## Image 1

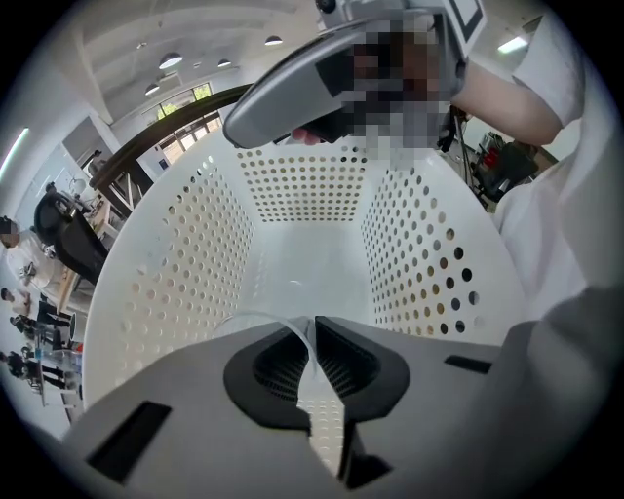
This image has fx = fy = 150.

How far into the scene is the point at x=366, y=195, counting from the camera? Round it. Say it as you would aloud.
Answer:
twenty-four centimetres
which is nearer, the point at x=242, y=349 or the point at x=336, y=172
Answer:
the point at x=242, y=349
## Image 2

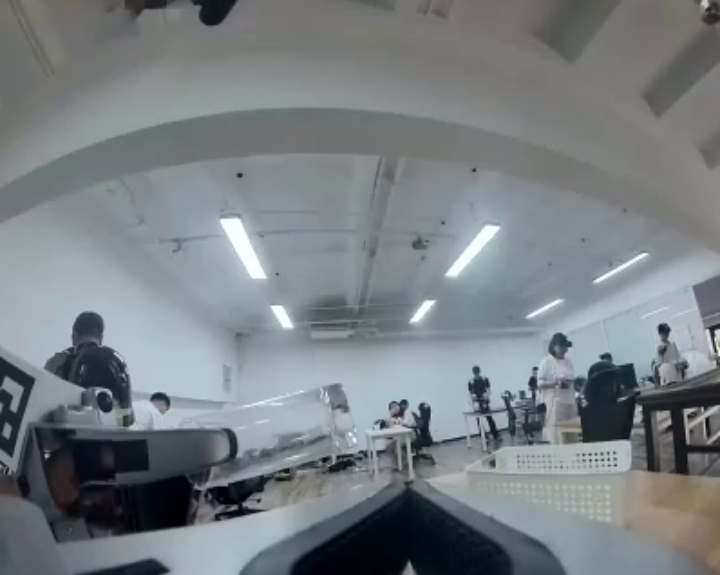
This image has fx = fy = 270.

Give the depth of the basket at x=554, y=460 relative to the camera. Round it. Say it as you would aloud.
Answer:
fifty centimetres
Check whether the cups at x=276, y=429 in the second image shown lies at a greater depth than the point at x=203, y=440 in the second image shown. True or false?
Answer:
true
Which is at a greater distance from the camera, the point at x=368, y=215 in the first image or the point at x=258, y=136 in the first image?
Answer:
the point at x=368, y=215 in the first image
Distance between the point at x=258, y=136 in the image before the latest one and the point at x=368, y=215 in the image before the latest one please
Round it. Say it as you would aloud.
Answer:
twenty-five centimetres
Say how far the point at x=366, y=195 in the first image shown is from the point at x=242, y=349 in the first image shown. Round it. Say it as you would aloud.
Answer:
twenty-seven centimetres
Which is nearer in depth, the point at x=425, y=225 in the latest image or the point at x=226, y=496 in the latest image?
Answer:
the point at x=226, y=496 in the latest image
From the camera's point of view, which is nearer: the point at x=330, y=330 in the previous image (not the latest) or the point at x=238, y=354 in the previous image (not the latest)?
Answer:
the point at x=238, y=354 in the previous image (not the latest)
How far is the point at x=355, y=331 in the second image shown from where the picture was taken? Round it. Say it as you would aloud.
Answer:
six hundred one centimetres
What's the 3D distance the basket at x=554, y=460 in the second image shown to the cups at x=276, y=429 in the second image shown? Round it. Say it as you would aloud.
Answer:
seventy-two centimetres
